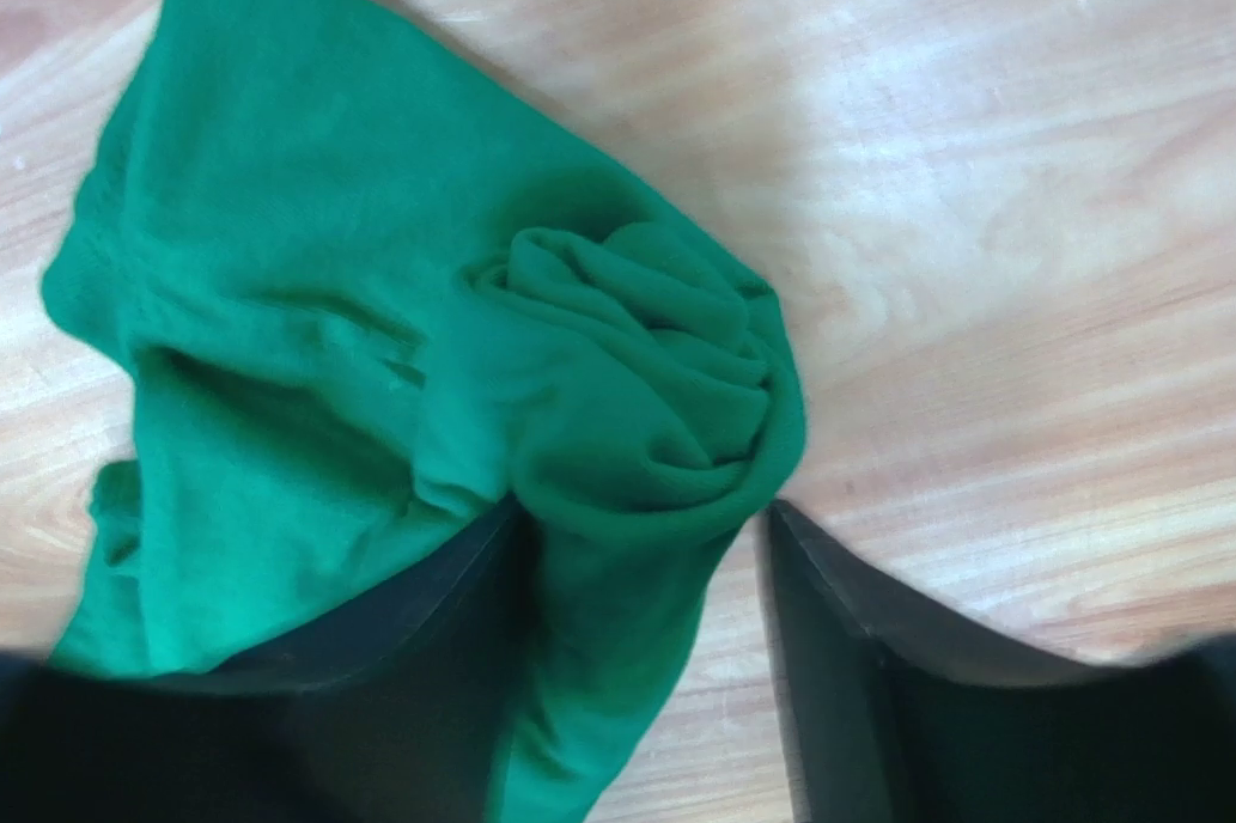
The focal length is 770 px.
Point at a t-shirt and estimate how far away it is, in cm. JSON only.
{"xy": [649, 383], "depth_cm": 12.8}
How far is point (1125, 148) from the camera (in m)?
0.135
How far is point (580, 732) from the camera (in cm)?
15.1
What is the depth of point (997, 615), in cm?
19.3
